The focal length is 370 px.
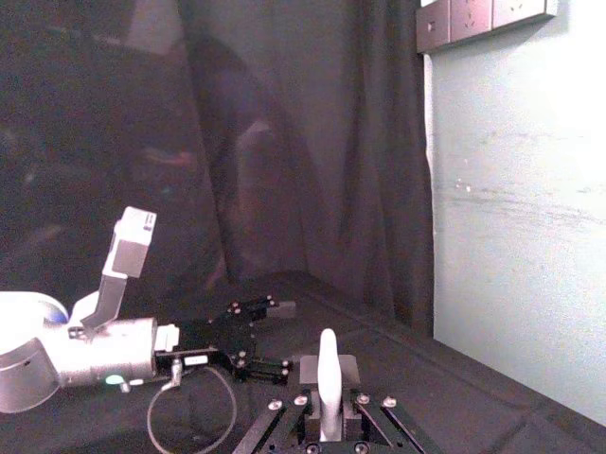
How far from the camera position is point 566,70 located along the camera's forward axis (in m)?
0.613

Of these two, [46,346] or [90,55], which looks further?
[90,55]

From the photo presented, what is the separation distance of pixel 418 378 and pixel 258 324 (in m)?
0.293

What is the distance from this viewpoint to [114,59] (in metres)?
0.682

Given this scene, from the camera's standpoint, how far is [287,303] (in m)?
0.443

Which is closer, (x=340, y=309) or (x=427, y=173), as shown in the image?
(x=340, y=309)

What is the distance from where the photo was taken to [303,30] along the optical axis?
0.783 metres

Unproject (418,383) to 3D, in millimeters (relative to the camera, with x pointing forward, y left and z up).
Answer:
(469, -146, -198)

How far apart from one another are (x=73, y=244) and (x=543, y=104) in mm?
915

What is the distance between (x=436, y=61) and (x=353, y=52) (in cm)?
18.4

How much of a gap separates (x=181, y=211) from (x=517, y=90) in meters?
0.700

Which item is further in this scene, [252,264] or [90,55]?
[252,264]

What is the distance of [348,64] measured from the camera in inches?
32.27

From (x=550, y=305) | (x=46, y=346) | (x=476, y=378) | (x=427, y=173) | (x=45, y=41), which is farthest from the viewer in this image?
(x=427, y=173)

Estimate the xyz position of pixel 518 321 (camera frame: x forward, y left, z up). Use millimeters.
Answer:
(767, -448, -194)

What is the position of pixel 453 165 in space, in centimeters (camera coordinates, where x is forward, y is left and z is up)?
(83.7, -33.9, 13.9)

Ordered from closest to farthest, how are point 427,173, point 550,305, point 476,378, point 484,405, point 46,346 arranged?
1. point 46,346
2. point 484,405
3. point 476,378
4. point 550,305
5. point 427,173

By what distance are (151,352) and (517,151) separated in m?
0.707

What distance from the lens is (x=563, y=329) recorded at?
69.3cm

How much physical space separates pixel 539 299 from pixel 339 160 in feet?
1.644

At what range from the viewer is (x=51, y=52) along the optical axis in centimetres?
65.0

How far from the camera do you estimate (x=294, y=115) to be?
825 mm

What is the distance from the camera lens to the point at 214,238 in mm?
838
